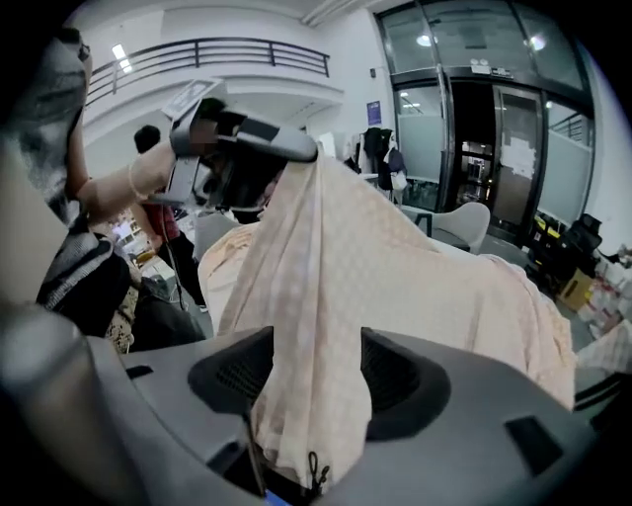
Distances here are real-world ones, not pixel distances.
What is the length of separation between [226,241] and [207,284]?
8.87 inches

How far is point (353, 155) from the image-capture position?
8.198 ft

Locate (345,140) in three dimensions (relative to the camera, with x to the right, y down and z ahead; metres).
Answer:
(0.630, -2.440, 2.643)

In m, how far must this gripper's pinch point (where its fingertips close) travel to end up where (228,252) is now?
0.510

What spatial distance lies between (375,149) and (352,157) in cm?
56.6

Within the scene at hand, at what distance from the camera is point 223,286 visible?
14.61 inches

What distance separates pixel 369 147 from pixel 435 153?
122.8 centimetres

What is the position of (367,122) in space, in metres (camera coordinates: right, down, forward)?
(1.000, -2.561, 2.173)

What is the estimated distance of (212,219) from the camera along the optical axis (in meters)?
1.004

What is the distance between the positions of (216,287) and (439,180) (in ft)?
9.291

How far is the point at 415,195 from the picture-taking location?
2600mm

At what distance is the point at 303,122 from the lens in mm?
3240

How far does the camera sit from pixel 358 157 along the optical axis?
2.378 meters

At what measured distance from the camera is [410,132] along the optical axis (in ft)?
6.599

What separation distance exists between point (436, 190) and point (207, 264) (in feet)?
11.286

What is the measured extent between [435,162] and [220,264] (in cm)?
338.7

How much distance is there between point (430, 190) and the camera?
2315 mm

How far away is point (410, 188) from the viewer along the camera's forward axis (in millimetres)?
2607

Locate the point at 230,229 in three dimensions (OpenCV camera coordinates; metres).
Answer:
(-0.672, -0.213, 1.081)
